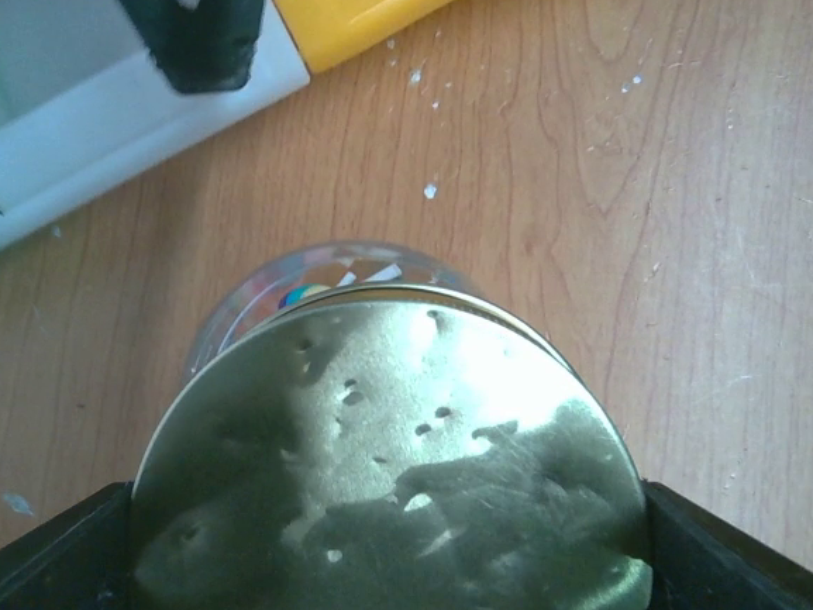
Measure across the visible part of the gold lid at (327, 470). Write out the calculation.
Actual size ≈ 7.5 cm
Endpoints: (141, 470), (634, 470)
Size in the image = 634 - 141 = 493 px
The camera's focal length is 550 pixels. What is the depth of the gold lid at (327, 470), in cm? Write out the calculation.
Depth = focal length · actual size / size in the image = 550 · 7.5 / 493 = 8.4 cm
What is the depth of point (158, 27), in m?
0.106
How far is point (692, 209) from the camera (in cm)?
17.4
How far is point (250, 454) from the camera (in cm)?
8.4
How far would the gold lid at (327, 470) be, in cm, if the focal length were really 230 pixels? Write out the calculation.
Depth = focal length · actual size / size in the image = 230 · 7.5 / 493 = 3.5 cm
